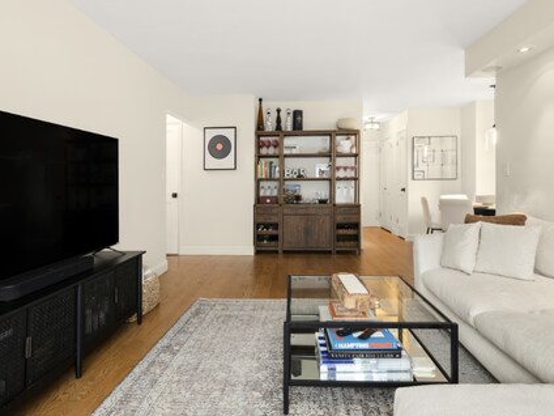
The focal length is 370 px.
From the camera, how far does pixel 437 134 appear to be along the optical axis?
22.2 feet

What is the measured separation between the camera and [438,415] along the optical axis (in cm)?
112

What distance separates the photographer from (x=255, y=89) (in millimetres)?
5283

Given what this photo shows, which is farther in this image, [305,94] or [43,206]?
[305,94]

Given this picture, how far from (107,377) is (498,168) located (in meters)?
3.91

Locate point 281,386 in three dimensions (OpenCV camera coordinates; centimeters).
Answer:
(2, 94, 202)

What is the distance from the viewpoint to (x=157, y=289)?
3.31 meters

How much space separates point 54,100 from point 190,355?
75.4 inches

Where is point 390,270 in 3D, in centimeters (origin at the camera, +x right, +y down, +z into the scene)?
(141, 76, 472)

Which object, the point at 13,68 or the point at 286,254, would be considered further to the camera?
the point at 286,254

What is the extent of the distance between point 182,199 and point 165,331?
3199 millimetres

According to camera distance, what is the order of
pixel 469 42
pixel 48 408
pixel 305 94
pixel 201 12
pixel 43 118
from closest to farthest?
1. pixel 48 408
2. pixel 43 118
3. pixel 201 12
4. pixel 469 42
5. pixel 305 94

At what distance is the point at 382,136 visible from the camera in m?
8.67

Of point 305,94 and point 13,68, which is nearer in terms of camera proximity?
point 13,68

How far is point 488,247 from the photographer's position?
2701mm

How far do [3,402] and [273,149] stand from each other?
15.8 ft

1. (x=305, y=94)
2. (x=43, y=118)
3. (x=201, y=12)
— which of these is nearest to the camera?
(x=43, y=118)

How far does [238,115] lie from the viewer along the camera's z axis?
220 inches

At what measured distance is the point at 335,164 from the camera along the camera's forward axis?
5.85 m

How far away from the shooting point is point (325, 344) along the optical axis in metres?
1.88

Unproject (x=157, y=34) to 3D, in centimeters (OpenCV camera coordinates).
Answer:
(-109, -157, 328)

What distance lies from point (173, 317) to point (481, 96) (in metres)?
5.60

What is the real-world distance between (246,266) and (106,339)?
8.30ft
